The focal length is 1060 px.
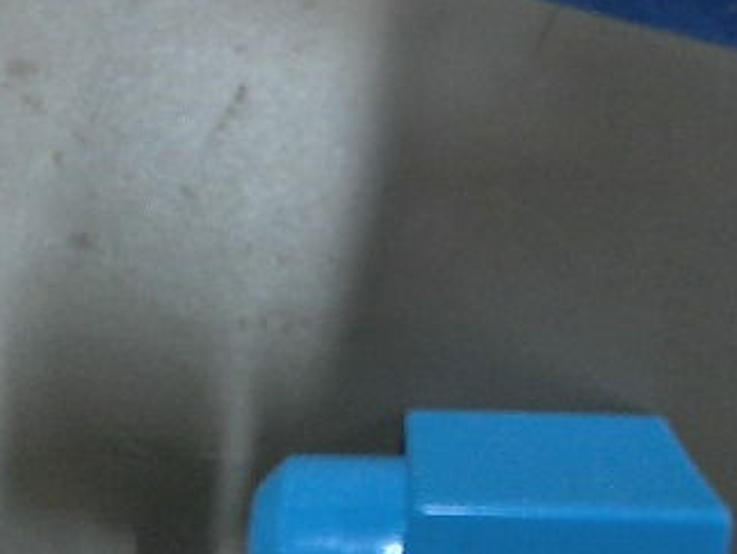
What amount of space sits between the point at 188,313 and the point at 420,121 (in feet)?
0.14

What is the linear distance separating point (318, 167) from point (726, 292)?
6.1 cm

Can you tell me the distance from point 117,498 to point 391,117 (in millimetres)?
69

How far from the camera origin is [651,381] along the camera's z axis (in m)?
0.15

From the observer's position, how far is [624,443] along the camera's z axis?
0.471 ft

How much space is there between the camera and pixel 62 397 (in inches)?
6.04

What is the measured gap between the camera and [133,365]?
152 mm

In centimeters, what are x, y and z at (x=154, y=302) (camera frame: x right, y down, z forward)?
(-3.0, 0.3, 15.0)

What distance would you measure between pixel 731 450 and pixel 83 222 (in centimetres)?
9.9

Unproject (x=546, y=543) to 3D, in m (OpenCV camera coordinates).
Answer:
(0.021, 0.031, 0.127)

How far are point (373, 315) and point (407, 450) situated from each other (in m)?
0.02

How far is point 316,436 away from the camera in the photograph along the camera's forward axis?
15.5cm

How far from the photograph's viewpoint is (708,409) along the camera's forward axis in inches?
6.11

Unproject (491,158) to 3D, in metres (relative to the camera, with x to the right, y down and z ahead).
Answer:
(0.017, -0.016, 0.145)

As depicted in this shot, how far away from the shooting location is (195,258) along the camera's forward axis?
148mm

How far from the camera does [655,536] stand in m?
0.13

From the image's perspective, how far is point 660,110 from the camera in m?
0.14
